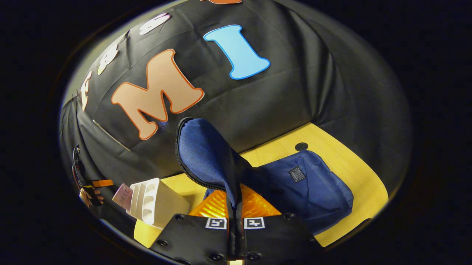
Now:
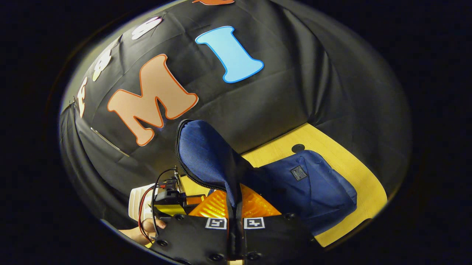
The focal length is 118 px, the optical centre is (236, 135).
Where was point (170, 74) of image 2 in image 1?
[178, 69]
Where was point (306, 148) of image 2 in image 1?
[309, 147]
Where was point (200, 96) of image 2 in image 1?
[206, 92]
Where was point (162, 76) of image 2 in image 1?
[169, 70]
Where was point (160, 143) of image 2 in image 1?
[163, 138]
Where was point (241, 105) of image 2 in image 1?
[246, 102]
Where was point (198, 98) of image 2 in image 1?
[204, 93]
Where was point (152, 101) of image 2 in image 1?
[157, 95]
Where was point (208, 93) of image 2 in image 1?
[214, 89]
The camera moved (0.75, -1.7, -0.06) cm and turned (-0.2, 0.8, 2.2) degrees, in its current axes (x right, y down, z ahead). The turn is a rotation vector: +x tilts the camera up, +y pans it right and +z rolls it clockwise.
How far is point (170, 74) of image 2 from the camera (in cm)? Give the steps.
Match in image 1: (178, 69)
Lens distortion: too large to triangulate
Depth ≈ 30.5 cm
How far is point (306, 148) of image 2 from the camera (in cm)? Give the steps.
Match in image 1: (309, 147)
Lens distortion: too large to triangulate
Depth ≈ 37.5 cm
